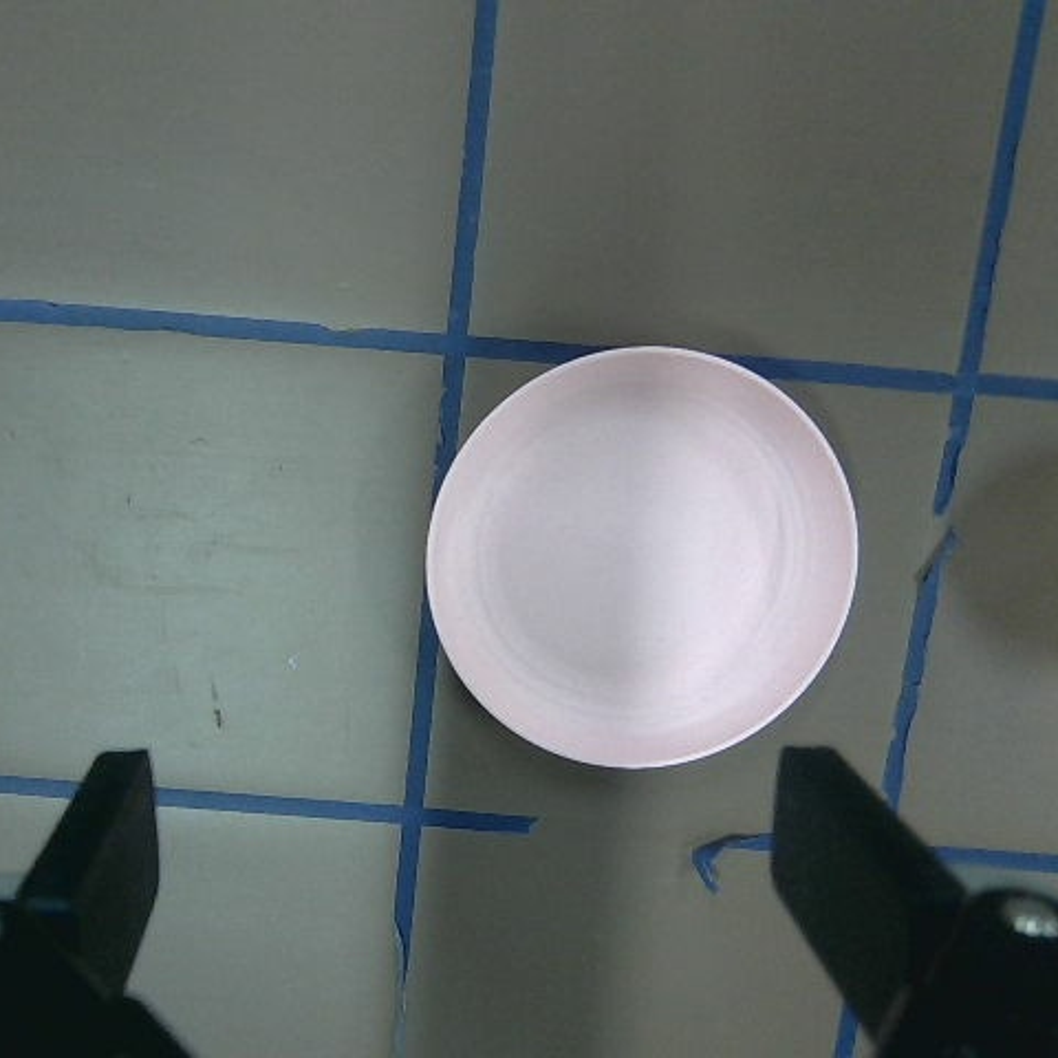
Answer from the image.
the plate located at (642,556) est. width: 20 cm.
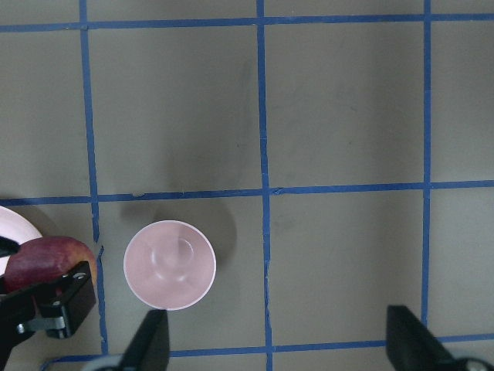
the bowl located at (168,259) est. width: 12 cm.
